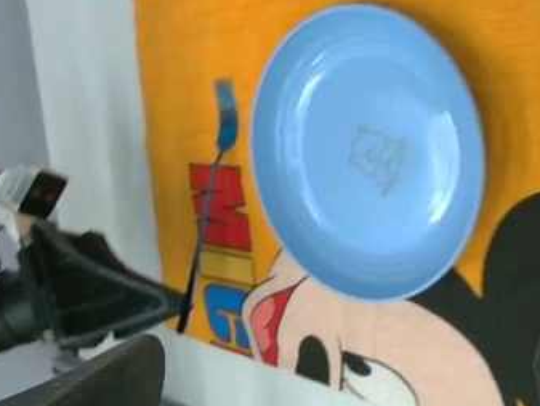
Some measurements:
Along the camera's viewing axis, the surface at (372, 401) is 48.2 cm out.
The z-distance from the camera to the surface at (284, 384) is 55.8 cm.
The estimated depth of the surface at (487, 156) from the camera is 37.8 cm.
